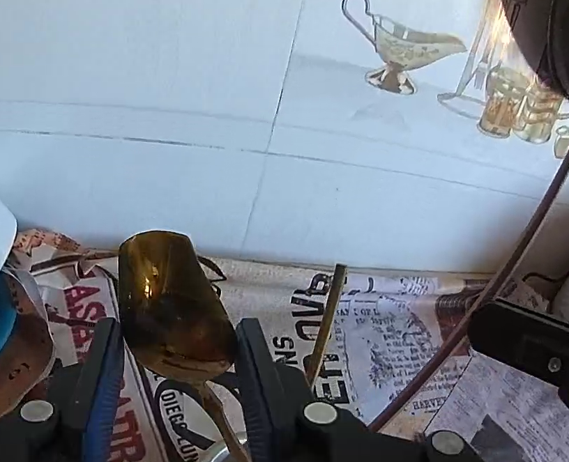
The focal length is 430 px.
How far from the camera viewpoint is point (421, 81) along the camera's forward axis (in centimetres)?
36.5

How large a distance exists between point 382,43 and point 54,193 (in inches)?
12.70

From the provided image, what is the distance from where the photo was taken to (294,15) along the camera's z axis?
30.6 centimetres

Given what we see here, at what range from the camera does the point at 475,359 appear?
0.490 metres

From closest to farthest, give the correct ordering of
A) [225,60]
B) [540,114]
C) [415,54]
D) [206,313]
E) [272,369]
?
1. [272,369]
2. [206,313]
3. [225,60]
4. [415,54]
5. [540,114]

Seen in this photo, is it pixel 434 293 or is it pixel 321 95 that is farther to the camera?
pixel 434 293

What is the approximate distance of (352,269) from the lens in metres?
0.485

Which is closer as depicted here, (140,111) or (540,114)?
(140,111)

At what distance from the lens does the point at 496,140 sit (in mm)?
425

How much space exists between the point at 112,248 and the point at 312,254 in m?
0.211

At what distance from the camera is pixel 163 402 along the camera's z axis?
341 mm

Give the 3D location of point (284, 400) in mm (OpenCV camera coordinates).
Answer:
(1, 36, 86)

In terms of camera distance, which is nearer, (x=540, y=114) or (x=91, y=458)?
(x=91, y=458)

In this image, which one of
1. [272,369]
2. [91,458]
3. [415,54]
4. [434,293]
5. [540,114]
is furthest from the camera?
[434,293]

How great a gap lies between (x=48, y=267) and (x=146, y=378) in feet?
0.459

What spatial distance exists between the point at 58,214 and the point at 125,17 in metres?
0.199

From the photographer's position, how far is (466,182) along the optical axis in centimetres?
45.3

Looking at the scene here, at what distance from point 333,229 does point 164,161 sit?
19.1 centimetres

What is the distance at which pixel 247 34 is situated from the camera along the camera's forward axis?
30.7 centimetres

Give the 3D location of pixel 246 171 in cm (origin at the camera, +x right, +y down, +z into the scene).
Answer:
(-3.4, -5.4, 38.6)

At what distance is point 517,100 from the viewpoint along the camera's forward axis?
399 millimetres

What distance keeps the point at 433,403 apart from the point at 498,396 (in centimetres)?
10.7

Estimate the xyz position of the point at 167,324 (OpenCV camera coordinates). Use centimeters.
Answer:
(-3.2, 2.6, 11.5)
